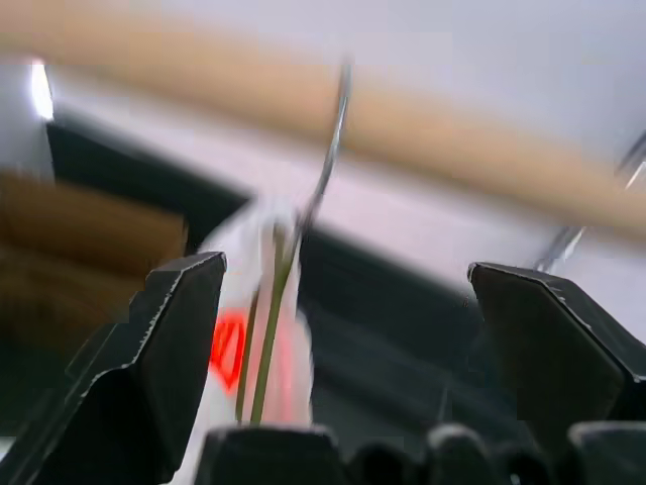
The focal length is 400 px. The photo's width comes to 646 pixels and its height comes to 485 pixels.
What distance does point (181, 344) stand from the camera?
74mm

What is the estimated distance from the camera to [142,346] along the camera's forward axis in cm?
6.1

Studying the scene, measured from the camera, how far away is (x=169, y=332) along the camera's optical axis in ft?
0.223

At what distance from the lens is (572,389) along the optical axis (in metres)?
0.067

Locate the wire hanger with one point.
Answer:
(328, 163)

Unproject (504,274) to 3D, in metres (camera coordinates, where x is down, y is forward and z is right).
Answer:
(0.008, 0.092, 0.043)

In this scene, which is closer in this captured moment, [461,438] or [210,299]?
[461,438]

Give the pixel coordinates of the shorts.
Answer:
(230,349)

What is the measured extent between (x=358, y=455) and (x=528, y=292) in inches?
1.90

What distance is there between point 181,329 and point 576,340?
69 mm

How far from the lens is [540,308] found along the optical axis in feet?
0.249

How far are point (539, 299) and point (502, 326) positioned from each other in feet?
0.052

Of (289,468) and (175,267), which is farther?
(175,267)

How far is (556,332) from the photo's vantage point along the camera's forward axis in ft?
0.234

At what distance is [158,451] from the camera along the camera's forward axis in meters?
0.065

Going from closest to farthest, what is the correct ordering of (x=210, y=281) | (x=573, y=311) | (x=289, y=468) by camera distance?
(x=289, y=468) → (x=573, y=311) → (x=210, y=281)

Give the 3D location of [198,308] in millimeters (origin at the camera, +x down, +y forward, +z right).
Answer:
(14, 84, -25)

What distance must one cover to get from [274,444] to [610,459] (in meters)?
0.041

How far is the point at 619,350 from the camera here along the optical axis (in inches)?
2.43
